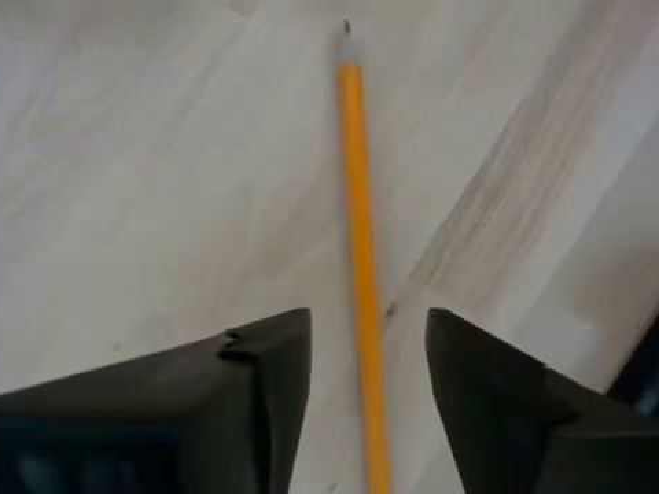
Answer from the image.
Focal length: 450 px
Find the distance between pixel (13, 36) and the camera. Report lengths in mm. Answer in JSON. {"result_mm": 136}
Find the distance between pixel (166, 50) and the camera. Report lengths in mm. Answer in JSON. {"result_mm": 143}
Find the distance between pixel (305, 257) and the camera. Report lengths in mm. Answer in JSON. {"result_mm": 154}
